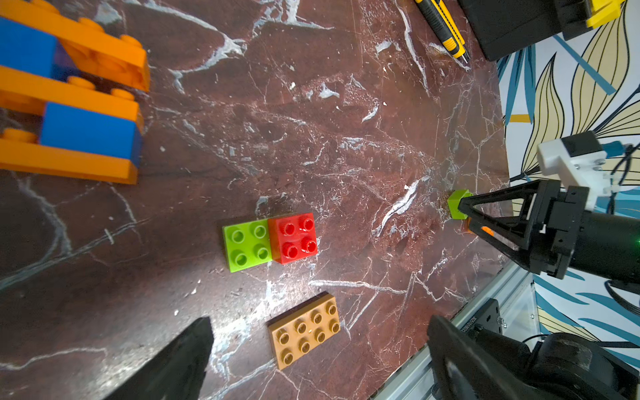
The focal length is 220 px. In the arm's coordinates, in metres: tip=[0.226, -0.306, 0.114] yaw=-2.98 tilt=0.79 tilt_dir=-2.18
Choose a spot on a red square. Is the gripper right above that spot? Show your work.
Red square: pixel (293, 237)
Spot straight below the gripper: (246, 275)
Gap right in the picture ≈ 0.026 m
Gap up in the picture ≈ 0.028 m
Picture right, in the arm's axes = (cos(yaw), sin(yaw)) = (cos(-2.98), sin(-2.98)) = (-0.987, -0.161)
Picture up, in the arm's axes = (-sin(yaw), cos(yaw)) = (0.161, -0.987)
Move = gap right × picture right + gap up × picture up = 0.026 × (-0.987, -0.161) + 0.028 × (0.161, -0.987) = (-0.021, -0.032) m
Target = tip + move = (0.226, -0.306) + (-0.021, -0.032) = (0.205, -0.338) m
Distance to move = √((-0.021)² + (-0.032)²) = 0.038 m
Lined up (within 0.02 m)? 0.038 ≥ 0.02, so no
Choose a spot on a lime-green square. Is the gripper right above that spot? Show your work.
Lime-green square: pixel (246, 245)
Spot straight below the gripper: (246, 275)
Gap right in the picture ≈ -0.004 m
Gap up in the picture ≈ 0.023 m
Picture right, in the arm's axes = (cos(yaw), sin(yaw)) = (cos(-2.98), sin(-2.98)) = (-0.987, -0.161)
Picture up, in the arm's axes = (-sin(yaw), cos(yaw)) = (0.161, -0.987)
Move = gap right × picture right + gap up × picture up = -0.004 × (-0.987, -0.161) + 0.023 × (0.161, -0.987) = (0.008, -0.022) m
Target = tip + move = (0.226, -0.306) + (0.008, -0.022) = (0.234, -0.328) m
Distance to move = √(0.008² + (-0.022)²) = 0.023 m
Lined up (within 0.02 m)? 0.023 ≥ 0.02, so no
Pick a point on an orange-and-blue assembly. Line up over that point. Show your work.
Orange-and-blue assembly: pixel (69, 103)
Spot straight below the gripper: (246, 275)
Gap right in the picture ≈ -0.094 m
Gap up in the picture ≈ 0.094 m
Picture right, in the arm's axes = (cos(yaw), sin(yaw)) = (cos(-2.98), sin(-2.98)) = (-0.987, -0.161)
Picture up, in the arm's axes = (-sin(yaw), cos(yaw)) = (0.161, -0.987)
Move = gap right × picture right + gap up × picture up = -0.094 × (-0.987, -0.161) + 0.094 × (0.161, -0.987) = (0.108, -0.078) m
Target = tip + move = (0.226, -0.306) + (0.108, -0.078) = (0.334, -0.384) m
Distance to move = √(0.108² + (-0.078)²) = 0.133 m
Lined up before the move (within 0.02 m)? 0.133 ≥ 0.02, so no
